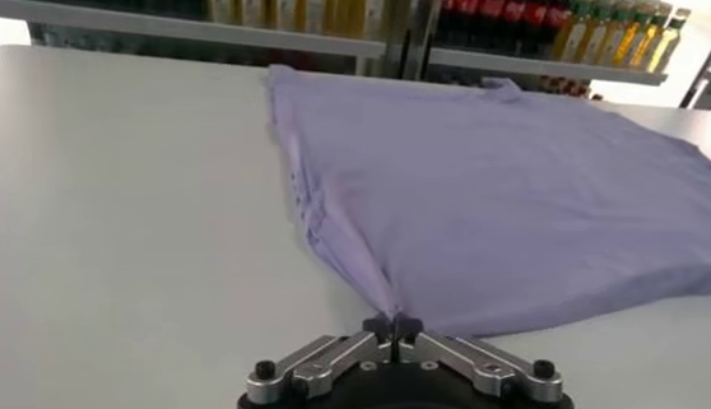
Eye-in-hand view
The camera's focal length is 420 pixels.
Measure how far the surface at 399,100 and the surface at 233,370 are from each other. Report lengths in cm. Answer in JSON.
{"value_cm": 41.3}
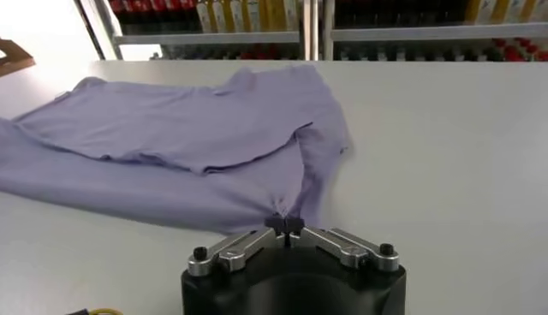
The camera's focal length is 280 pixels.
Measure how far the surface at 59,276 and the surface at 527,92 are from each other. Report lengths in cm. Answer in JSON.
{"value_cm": 61.7}
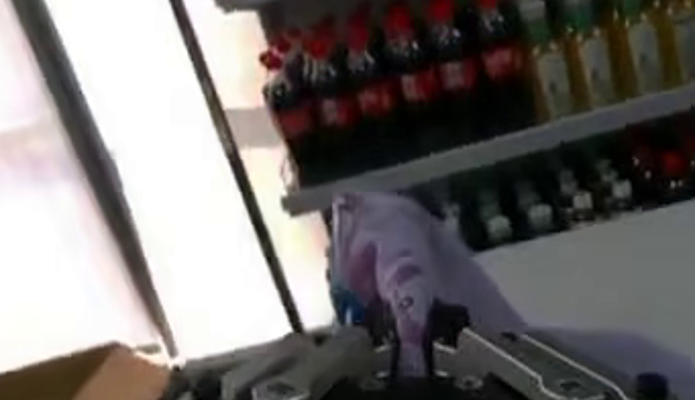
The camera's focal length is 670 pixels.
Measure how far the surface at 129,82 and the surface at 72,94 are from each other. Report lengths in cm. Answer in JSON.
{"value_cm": 15.9}
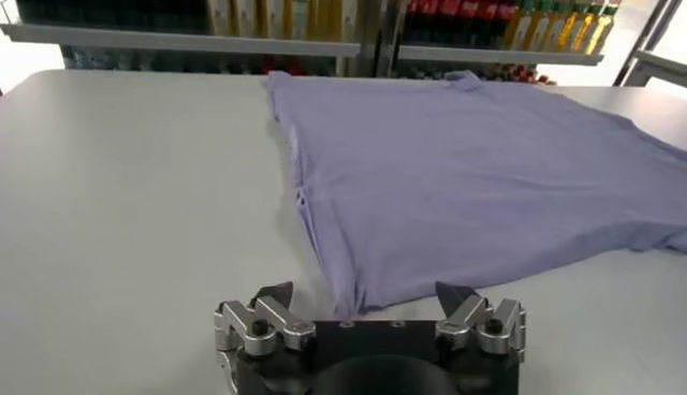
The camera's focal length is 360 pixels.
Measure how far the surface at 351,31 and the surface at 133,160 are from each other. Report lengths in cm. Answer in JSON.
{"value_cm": 88.4}
